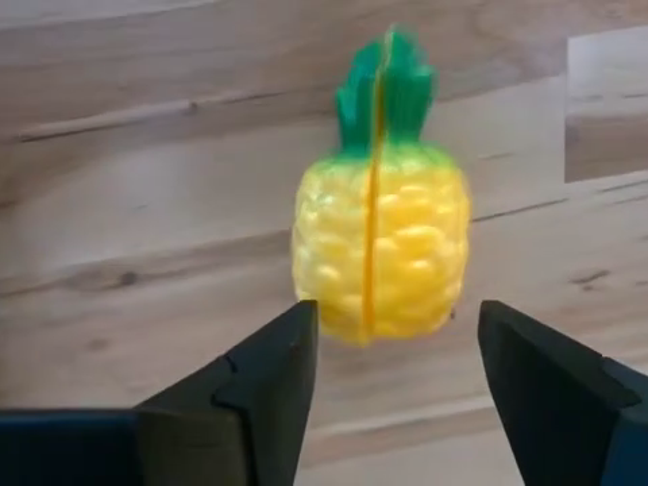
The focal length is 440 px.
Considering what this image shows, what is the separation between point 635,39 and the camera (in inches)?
4.69

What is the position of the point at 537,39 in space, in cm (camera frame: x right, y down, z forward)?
(6.1, -5.8, 12.0)

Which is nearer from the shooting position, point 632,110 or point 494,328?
point 494,328

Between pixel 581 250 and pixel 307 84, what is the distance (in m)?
0.106

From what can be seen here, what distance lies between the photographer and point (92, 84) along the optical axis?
12.6cm

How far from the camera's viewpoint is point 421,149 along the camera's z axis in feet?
0.371

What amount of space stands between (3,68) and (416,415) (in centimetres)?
17.0

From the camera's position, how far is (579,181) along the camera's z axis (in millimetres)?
134

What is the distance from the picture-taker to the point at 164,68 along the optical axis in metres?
0.124

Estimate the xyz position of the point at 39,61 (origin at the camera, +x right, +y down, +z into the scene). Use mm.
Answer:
(-75, -48, 125)

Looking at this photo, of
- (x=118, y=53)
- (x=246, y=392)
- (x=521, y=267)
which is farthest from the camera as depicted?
(x=521, y=267)

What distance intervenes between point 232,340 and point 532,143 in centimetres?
11.8

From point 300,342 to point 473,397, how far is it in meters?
0.109

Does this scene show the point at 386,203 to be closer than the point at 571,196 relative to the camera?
Yes

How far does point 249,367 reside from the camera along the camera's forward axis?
0.227 ft

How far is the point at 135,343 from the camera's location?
155 millimetres

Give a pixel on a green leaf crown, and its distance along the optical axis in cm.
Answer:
(404, 101), 11.0 cm

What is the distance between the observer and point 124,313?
0.497ft
